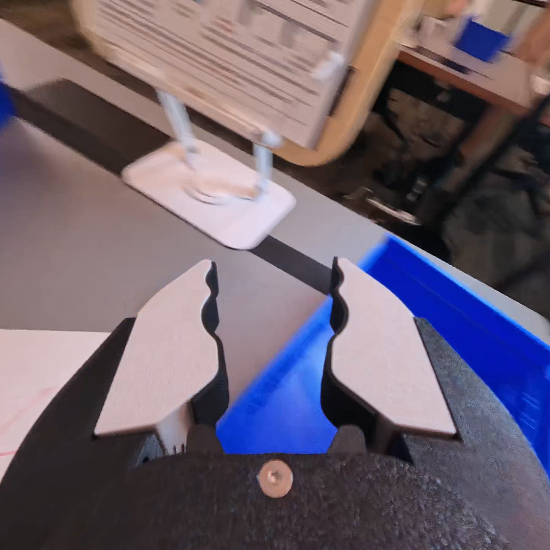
* **depth of the spot at pixel column 31, row 243:** 33.7 cm
* **distance from camera to the spot at pixel column 549, row 206:** 212.4 cm
* **range to the spot at pixel column 525, row 102:** 111.6 cm
* **the spot at pixel column 525, row 102 → the spot at pixel column 549, row 206 length:** 147.6 cm
